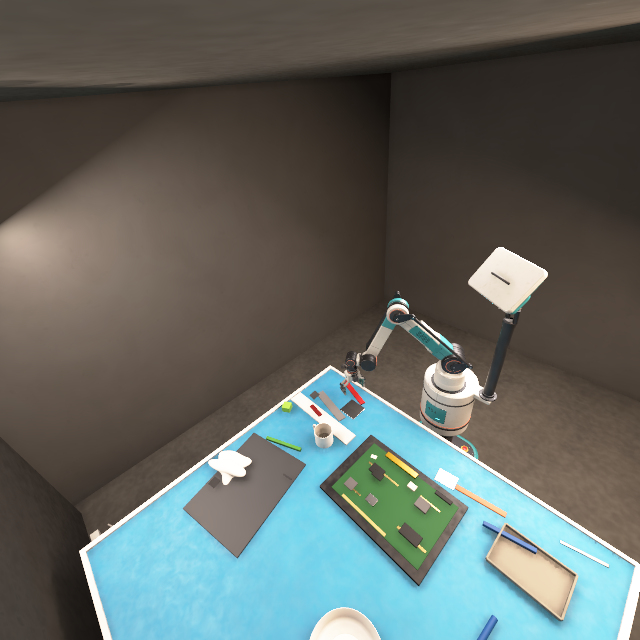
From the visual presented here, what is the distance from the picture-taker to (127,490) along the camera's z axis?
2.445m

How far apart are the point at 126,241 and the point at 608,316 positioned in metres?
3.547

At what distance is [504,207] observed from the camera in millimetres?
2778

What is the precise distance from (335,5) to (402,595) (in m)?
1.690

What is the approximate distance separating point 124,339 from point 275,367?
1.480m

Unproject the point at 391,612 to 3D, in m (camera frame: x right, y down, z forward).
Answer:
(0.265, 1.086, 1.210)

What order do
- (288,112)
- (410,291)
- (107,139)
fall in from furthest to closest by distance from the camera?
(410,291) → (288,112) → (107,139)

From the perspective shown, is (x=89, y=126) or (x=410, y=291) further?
(x=410, y=291)

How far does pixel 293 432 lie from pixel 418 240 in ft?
8.376

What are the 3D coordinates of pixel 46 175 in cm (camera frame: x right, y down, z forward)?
(-136.7, -72.2, 163.0)

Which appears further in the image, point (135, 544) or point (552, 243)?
point (552, 243)

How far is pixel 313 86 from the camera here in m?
2.467

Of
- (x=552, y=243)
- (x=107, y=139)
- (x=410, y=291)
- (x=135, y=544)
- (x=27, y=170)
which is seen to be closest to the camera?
(x=135, y=544)

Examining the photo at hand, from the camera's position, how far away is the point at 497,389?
2927mm

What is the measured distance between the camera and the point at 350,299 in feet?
12.504

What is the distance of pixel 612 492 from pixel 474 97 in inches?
118.54

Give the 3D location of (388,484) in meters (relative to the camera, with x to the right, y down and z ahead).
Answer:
(0.331, 0.794, 1.574)

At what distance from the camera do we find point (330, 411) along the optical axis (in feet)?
6.521

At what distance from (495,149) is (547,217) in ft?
2.249

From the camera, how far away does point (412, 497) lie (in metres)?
1.515

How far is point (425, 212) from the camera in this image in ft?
10.929

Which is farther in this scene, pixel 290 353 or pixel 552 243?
pixel 290 353

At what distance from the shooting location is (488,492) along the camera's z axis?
1.528m
